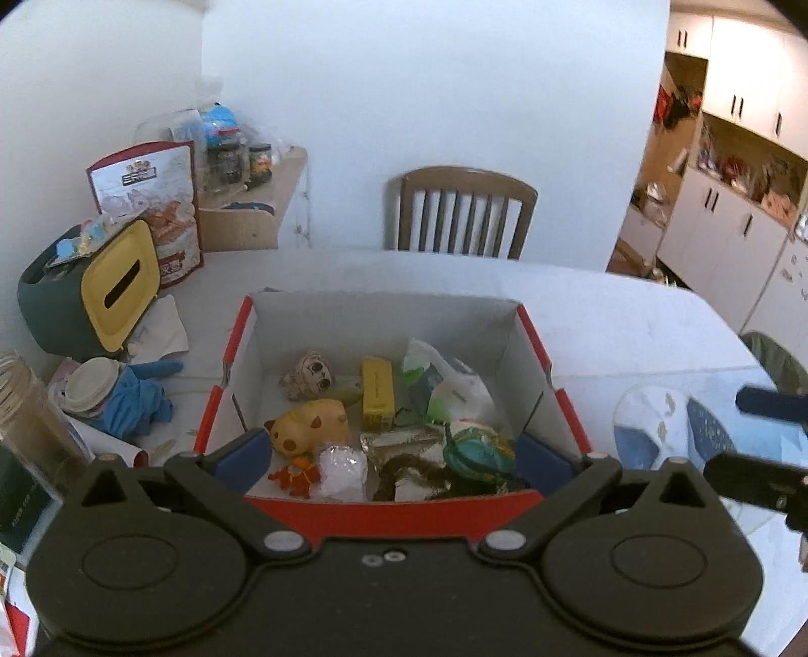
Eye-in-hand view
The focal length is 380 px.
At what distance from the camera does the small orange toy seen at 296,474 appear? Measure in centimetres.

30.6 centimetres

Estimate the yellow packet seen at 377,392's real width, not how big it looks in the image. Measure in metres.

0.031 metres

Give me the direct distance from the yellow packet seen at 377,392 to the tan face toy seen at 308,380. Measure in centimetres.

7.2 centimetres

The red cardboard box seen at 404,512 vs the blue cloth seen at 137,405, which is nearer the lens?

the red cardboard box

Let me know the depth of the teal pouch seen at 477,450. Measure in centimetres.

25.4 centimetres

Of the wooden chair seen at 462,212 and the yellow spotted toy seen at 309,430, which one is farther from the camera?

the wooden chair

